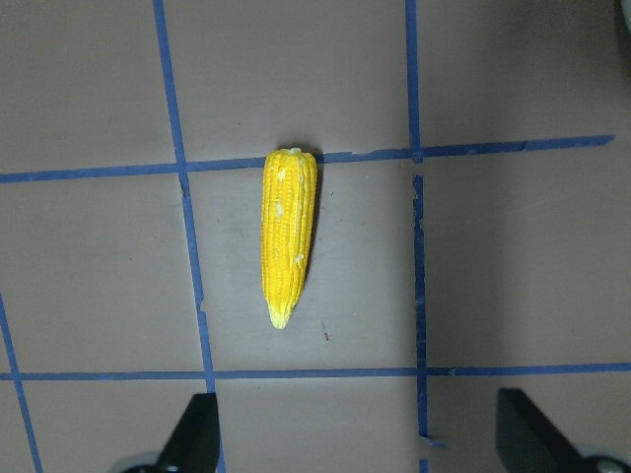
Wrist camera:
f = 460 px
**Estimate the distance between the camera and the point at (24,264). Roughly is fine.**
Approximately 51 centimeters.

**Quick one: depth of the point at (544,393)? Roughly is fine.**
Approximately 49 centimeters.

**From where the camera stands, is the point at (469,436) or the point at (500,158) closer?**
The point at (500,158).

